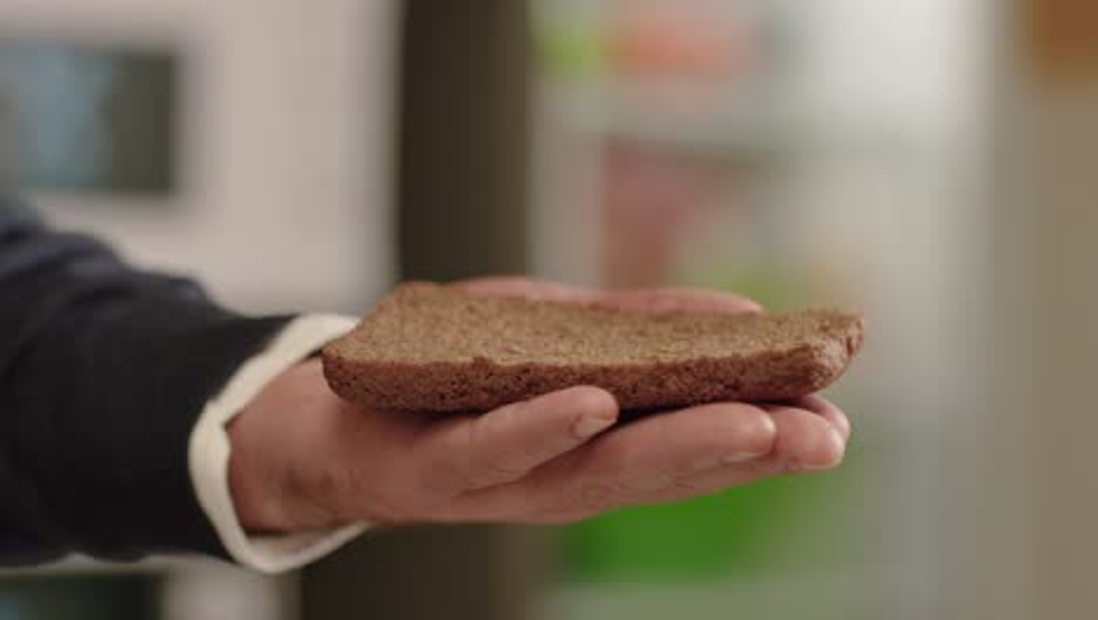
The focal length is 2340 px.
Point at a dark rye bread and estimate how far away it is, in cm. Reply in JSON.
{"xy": [578, 353], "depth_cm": 67.3}
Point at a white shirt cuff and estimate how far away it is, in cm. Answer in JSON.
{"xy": [219, 452], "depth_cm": 74.2}
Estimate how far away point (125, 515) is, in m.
0.774
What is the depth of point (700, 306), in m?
0.738
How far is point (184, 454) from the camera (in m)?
0.748
